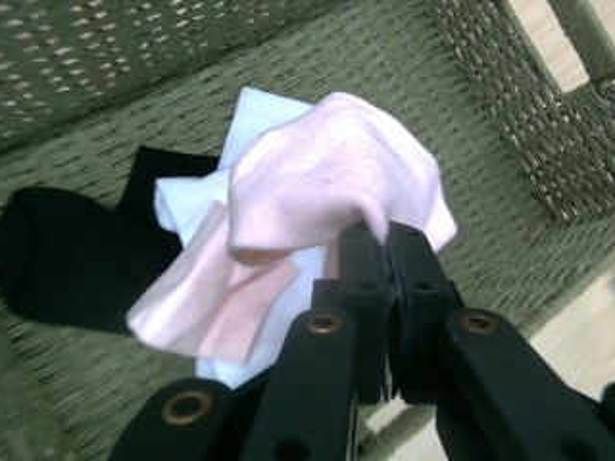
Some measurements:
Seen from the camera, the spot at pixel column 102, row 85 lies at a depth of 10.8 inches.
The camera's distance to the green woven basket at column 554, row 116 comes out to 11.0 inches.
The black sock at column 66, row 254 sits 10.1 inches from the camera.
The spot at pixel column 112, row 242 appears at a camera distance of 10.2 inches.
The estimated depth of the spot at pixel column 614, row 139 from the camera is 9.8 inches.
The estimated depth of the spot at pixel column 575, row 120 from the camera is 10.5 inches.
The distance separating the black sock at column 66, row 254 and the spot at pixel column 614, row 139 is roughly 13.6 inches.
